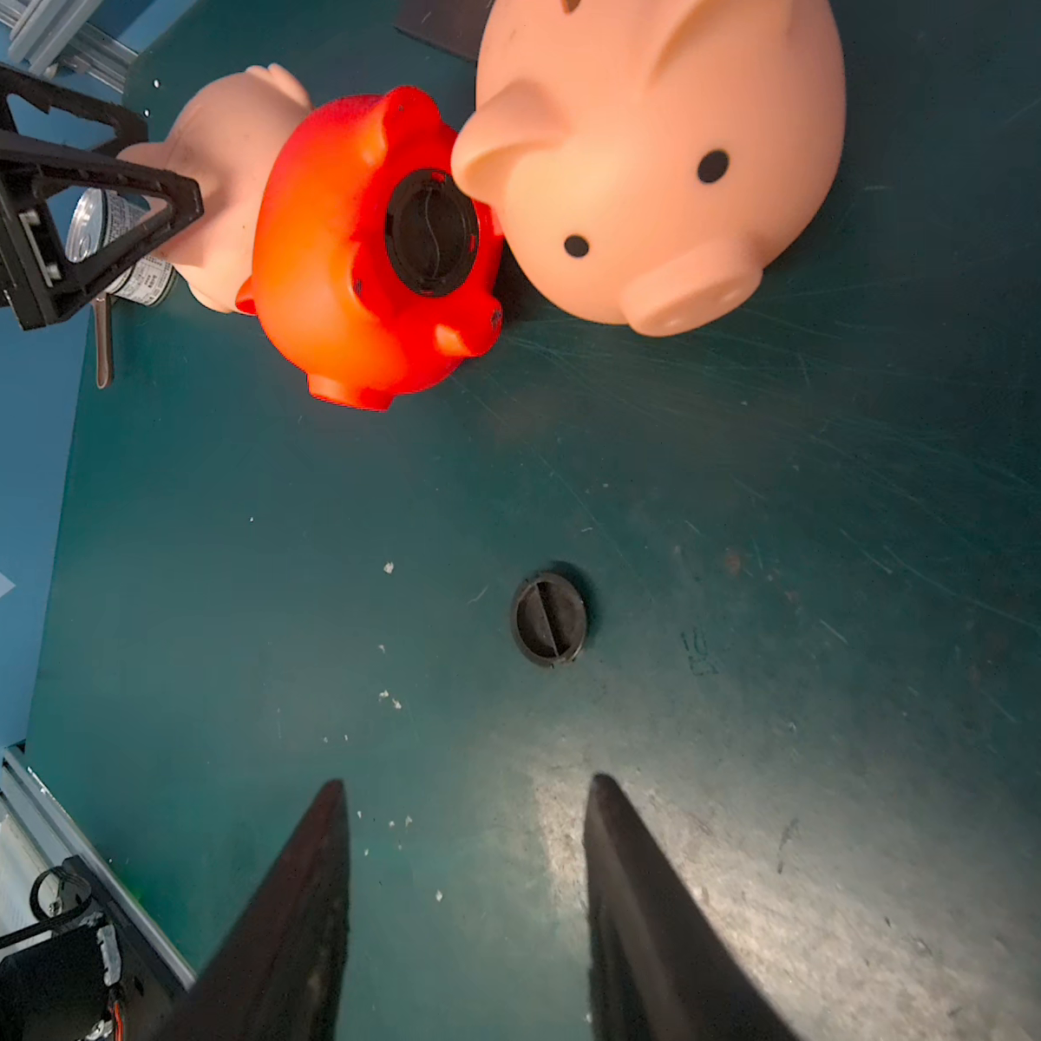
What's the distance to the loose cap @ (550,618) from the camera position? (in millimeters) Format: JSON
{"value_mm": 242}
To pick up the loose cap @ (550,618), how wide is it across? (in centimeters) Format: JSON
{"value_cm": 3.2}
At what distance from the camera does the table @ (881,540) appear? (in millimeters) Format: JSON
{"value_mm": 179}
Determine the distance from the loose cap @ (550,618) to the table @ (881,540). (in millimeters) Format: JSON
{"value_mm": 116}
